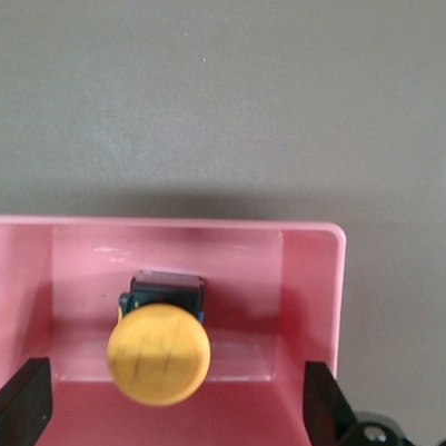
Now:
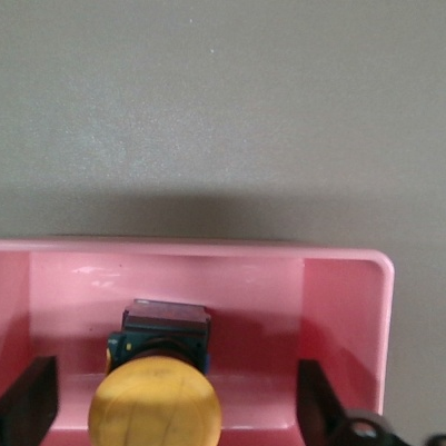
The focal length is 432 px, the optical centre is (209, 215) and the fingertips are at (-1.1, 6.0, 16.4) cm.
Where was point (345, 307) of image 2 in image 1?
[310, 273]
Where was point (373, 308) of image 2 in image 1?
[331, 271]
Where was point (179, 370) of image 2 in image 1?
[177, 314]
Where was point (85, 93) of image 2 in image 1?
[97, 97]
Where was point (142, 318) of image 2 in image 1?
[147, 283]
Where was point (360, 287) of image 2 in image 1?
[321, 255]
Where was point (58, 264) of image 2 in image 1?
[75, 241]
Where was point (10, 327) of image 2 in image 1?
[38, 293]
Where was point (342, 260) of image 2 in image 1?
[306, 231]
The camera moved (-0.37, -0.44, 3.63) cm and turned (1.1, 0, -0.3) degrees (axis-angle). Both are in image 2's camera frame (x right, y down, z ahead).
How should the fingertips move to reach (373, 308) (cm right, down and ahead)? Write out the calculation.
Same point in image 1: (331, 271)
Lens distortion: small
Corrected for the turn = (331, 271) rotated by (-1.1, 0, 0.3) degrees = (331, 280)
Parallax in x = 331 - 373 = -42 px
Pixels from centre = 331 - 209 = 122 px
Depth = (focal length * move right - pixels from centre * move ahead) / parallax = (432 * (-0.37) - 122 * 3.63) / (-42) = (-159.84 - 442.86) / (-42) = -602.7 / (-42) = 14.4 cm
Right of the camera = (x - centre x) * depth / focal length = (373 - 209) * 14.4 / 432 = 5.5 cm
Down from the camera = (y - centre y) * depth / focal length = (308 - 215) * 14.4 / 432 = 3.1 cm
Offset = (right, down, depth) - fingertips = (5.5, 3.1, 14.4) - (-1.1, 6.0, 16.4) = (6.6, -2.9, -2.0) cm
Would the fingertips close on that exact spot? no
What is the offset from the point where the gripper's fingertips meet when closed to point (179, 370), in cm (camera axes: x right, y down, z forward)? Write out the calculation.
Same point in image 1: (177, 314)
Lens distortion: small
Corrected for the turn = (177, 314) rotated by (-1.1, 0, 0.3) degrees = (176, 323)
Parallax in y = 323 - 370 = -47 px
Pixels from centre = 323 - 215 = 108 px
Depth = (focal length * move down - pixels from centre * move ahead) / parallax = (432 * (-0.44) - 108 * 3.63) / (-47) = (-190.08 - 392.04) / (-47) = -582.12 / (-47) = 12.4 cm
Right of the camera = (x - centre x) * depth / focal length = (179 - 209) * 12.4 / 432 = -0.9 cm
Down from the camera = (y - centre y) * depth / focal length = (370 - 215) * 12.4 / 432 = 4.4 cm
Offset = (right, down, depth) - fingertips = (-0.9, 4.4, 12.4) - (-1.1, 6.0, 16.4) = (0.2, -1.6, -4.0) cm
Would the fingertips close on that exact spot? no
